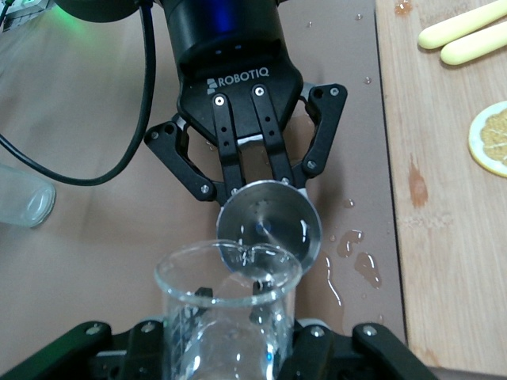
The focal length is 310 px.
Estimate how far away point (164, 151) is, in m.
0.18
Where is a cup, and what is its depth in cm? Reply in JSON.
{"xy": [230, 292], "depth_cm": 14.2}
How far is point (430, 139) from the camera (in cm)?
23.6
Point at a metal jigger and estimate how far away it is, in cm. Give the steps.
Position in the image: (268, 211)
Edge pixels: (227, 201), (321, 239)
Size in pixels = sqrt((321 - 227)^2 + (239 - 201)^2) = 101 px
Actual size ≈ 4.9 cm
Distance = focal length * actual size / size in pixels = 310 * 4.9 / 101 = 15.0 cm
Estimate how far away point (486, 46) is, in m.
0.23
